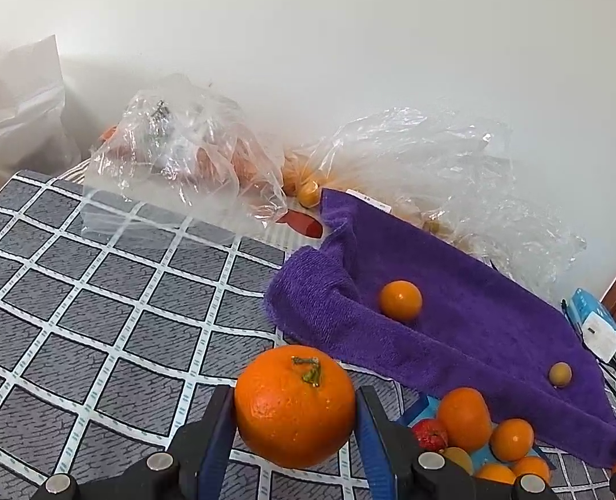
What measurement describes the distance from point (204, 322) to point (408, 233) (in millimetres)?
256

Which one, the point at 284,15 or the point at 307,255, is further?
the point at 284,15

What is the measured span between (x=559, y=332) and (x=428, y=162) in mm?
282

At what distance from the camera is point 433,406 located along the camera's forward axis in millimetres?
206

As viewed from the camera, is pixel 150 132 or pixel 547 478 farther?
pixel 150 132

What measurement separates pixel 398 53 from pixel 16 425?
53.1cm

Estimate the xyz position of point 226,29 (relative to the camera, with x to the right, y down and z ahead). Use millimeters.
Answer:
(-106, -309, 406)

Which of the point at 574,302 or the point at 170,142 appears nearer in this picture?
the point at 170,142

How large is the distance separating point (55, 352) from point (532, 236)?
1.828 feet

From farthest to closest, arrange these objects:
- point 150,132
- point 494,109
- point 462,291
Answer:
point 494,109 > point 462,291 > point 150,132

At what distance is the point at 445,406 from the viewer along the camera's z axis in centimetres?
18.1

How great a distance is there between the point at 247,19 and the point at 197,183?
0.283m

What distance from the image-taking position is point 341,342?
0.210 m

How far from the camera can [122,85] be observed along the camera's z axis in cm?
43.5

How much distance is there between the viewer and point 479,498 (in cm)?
5.9

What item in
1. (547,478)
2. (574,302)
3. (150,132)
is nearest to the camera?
(547,478)

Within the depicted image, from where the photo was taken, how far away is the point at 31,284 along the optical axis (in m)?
0.162

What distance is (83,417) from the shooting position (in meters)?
0.116

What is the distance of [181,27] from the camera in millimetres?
401

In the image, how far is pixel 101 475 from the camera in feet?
0.325

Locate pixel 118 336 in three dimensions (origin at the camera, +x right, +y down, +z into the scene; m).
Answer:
(-0.099, 0.043, 0.161)

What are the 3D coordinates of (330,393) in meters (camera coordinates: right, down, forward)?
(0.007, 0.043, 0.100)

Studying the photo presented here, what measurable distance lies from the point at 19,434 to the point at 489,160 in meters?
0.574
